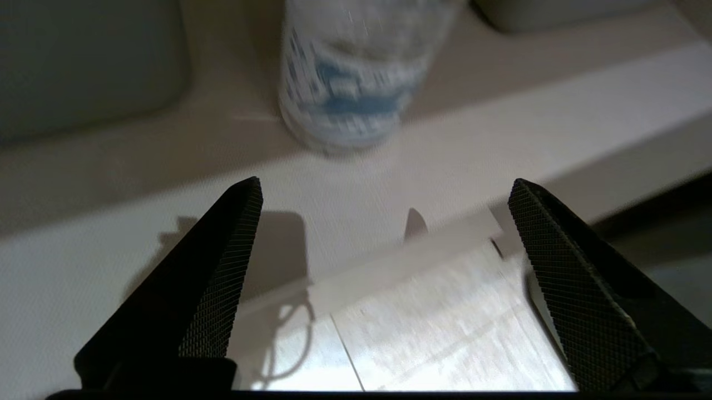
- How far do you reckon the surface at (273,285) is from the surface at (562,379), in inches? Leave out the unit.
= 27.0
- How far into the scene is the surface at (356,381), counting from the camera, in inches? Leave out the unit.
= 24.5
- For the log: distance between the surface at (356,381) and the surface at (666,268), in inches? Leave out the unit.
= 18.9
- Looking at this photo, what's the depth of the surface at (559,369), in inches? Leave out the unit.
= 26.5
